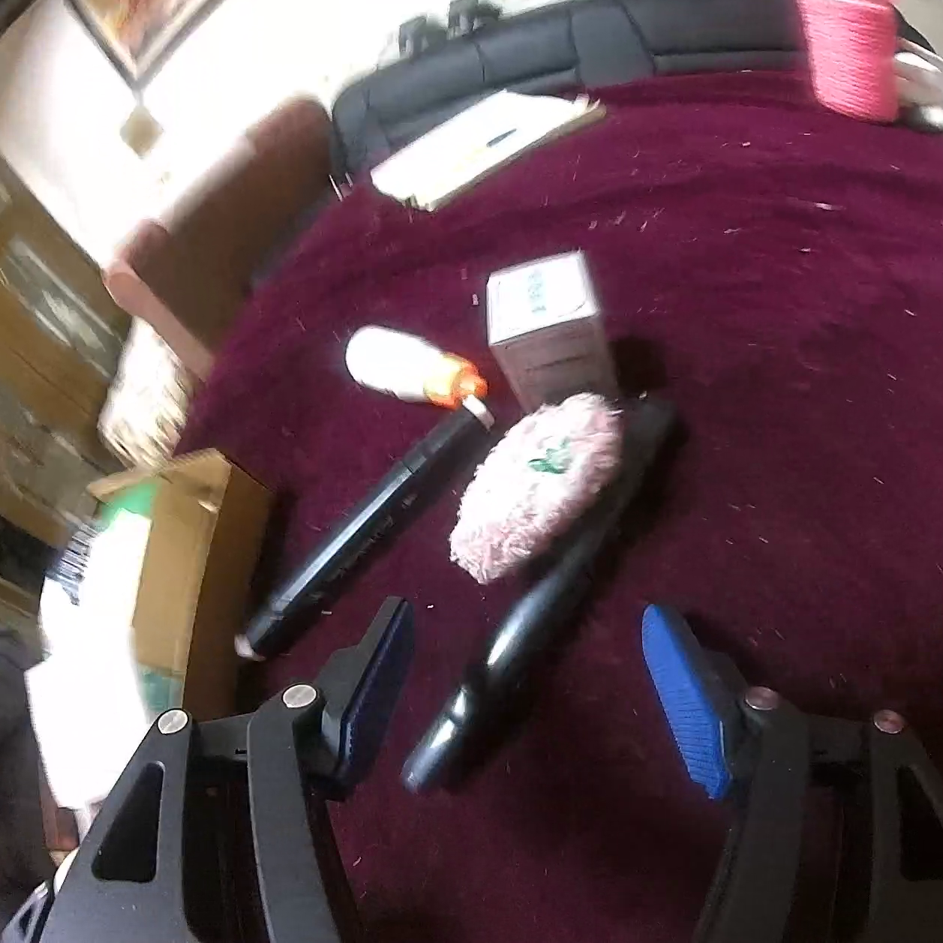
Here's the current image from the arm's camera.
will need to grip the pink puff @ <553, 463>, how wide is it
3.0 cm

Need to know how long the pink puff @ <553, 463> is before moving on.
6.0 cm

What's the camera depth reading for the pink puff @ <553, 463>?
12.1 cm

